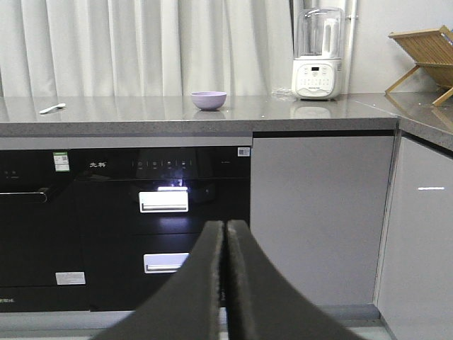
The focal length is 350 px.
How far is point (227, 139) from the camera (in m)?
1.132
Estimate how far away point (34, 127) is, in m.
1.092
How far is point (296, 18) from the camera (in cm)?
158.0
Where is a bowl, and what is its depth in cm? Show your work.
Position in the image: (209, 99)
Edges: (192, 100), (224, 100)
Size in the image = 224 - 192 = 32 px
Physical size ≈ 11.5 cm
Distance from the camera = focal length · physical size / size in the image = 350 · 11.5 / 32 = 125.8 cm
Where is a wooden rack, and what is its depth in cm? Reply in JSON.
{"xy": [429, 46], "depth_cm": 138.0}
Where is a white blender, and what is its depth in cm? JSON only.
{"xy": [318, 42], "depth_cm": 147.8}
